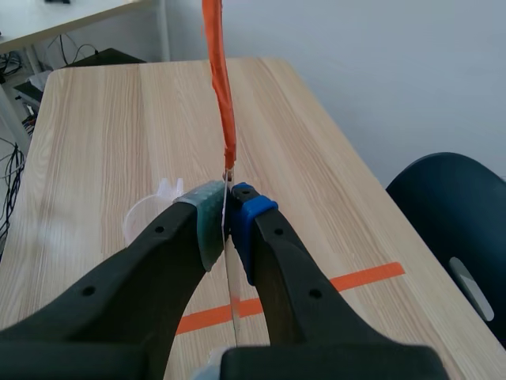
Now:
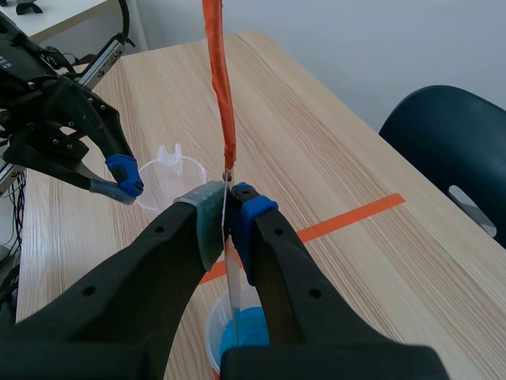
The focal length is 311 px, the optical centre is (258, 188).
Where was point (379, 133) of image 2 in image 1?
[387, 189]
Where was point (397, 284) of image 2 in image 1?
hidden
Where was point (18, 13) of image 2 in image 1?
[46, 0]
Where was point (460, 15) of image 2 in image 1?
[485, 77]
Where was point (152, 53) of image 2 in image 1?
[172, 65]
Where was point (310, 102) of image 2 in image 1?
[322, 146]
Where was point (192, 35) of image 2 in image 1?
hidden
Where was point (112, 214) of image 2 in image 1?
[101, 238]
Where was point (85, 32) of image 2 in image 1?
[110, 25]
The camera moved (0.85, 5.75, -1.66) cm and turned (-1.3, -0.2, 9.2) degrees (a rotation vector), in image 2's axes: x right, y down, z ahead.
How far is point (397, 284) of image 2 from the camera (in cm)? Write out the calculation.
Match in image 1: hidden, so can't triangulate
Depth ~ 38.1 cm
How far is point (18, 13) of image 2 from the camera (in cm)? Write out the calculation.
Match in image 1: (46, 0)
Lens distortion: small
Without the rotation = (46, 0) rotated by (1.3, 0.2, -9.2) degrees = (17, 28)
Parallax in y = 28 - 13 = 15 px
Pixels from centre = 28 - 188 = -160 px
Depth = (focal length * move down - pixels from centre * move ahead) / parallax = (311 * 5.75 - (-160) * (-1.66)) / 15 = (1788.25 - 265.6) / 15 = 1522.65 / 15 = 101.5 cm
